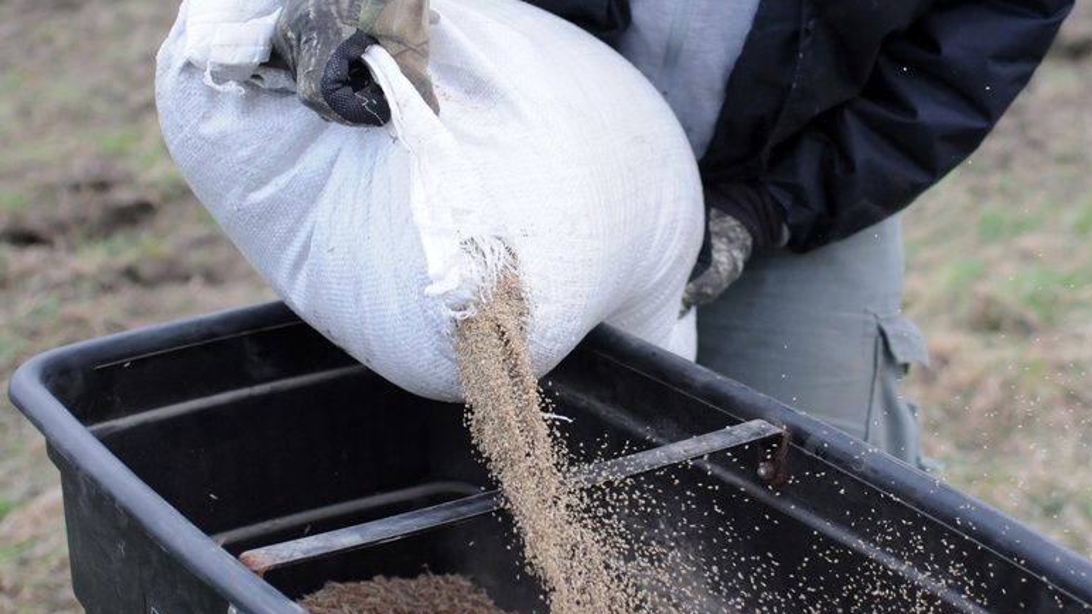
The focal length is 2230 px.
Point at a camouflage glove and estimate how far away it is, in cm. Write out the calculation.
Pixel: (732, 238)
Opposite edges: (685, 313), (761, 186)
Apparent size = sqrt((761 - 685)**2 + (313 - 186)**2) = 148 px
True size ~ 14.1 cm
Distance = focal length * true size / apparent size = 2230 * 14.1 / 148 = 212.5 cm
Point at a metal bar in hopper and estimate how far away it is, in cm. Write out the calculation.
Pixel: (495, 501)
Opposite edges: (245, 565), (780, 429)
Apparent size = sqrt((780 - 245)**2 + (565 - 429)**2) = 552 px
True size ~ 44.0 cm
Distance = focal length * true size / apparent size = 2230 * 44.0 / 552 = 177.8 cm
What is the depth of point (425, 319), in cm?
176.2
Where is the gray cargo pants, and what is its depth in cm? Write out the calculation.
Pixel: (825, 336)
Opposite edges: (737, 282), (915, 406)
Apparent size = sqrt((915 - 737)**2 + (406 - 282)**2) = 217 px
True size ~ 22.2 cm
Distance = focal length * true size / apparent size = 2230 * 22.2 / 217 = 228.1 cm
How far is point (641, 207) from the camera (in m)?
1.914
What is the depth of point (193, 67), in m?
1.814
